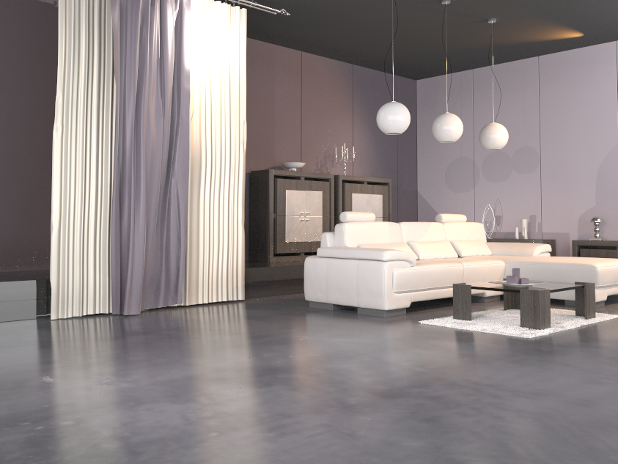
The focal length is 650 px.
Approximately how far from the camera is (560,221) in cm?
849

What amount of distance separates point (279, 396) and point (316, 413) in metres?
0.29

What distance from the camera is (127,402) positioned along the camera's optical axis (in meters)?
2.70

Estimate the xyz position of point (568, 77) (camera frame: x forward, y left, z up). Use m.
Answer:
(8.37, -3.36, 2.00)

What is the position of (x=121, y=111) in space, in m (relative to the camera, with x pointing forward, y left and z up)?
(5.22, 1.53, 0.99)

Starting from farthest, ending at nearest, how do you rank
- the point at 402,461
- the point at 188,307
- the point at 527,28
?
the point at 527,28
the point at 188,307
the point at 402,461

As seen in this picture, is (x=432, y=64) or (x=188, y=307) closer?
(x=188, y=307)

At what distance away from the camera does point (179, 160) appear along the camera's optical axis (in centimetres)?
556

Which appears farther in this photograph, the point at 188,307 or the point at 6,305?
the point at 188,307

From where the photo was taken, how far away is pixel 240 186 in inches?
245

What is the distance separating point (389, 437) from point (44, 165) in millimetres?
4854

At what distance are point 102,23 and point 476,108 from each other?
583 centimetres

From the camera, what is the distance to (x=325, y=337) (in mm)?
4277

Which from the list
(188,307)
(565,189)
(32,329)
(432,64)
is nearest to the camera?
(32,329)

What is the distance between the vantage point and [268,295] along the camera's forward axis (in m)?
6.68

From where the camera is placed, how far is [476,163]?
935cm

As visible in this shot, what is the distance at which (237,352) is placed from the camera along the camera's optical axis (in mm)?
3768

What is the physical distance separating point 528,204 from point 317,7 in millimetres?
4081

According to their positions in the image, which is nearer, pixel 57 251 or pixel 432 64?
pixel 57 251

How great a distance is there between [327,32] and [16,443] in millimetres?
6273

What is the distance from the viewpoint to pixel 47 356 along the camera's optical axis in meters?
3.60

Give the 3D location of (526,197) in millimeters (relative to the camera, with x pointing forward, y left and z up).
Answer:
(8810, -2932, 468)

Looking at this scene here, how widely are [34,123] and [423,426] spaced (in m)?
4.95
